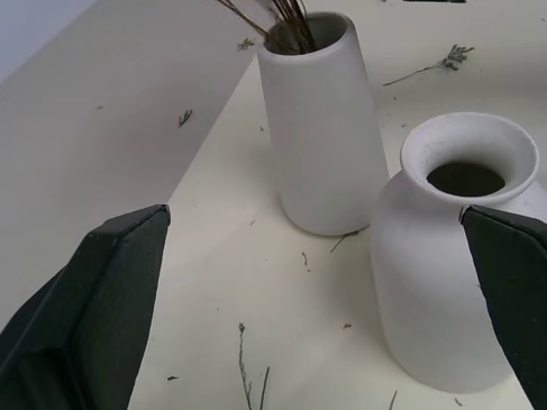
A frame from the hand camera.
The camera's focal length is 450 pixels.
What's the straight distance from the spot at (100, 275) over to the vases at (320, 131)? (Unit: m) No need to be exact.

around 0.20m

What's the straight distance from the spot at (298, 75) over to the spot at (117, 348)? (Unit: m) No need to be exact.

around 0.18m

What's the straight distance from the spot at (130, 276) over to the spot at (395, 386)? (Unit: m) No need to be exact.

around 0.20m

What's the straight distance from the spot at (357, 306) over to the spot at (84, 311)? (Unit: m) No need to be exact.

around 0.23m

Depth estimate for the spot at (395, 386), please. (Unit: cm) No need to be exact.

around 24cm

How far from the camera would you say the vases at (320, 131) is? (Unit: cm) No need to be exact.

around 25cm

